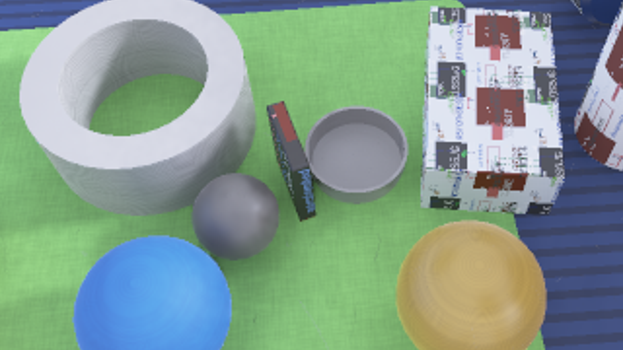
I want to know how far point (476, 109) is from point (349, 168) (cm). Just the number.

7.6

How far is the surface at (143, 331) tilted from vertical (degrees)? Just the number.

55

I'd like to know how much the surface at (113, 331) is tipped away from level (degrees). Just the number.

36

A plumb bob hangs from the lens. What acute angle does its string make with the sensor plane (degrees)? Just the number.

59

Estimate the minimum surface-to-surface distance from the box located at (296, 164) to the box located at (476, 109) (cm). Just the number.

5.5

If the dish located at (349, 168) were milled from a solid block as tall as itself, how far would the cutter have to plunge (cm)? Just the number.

1.3

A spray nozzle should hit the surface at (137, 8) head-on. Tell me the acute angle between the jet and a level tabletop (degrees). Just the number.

89

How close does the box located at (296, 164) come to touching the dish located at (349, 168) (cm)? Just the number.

0.4

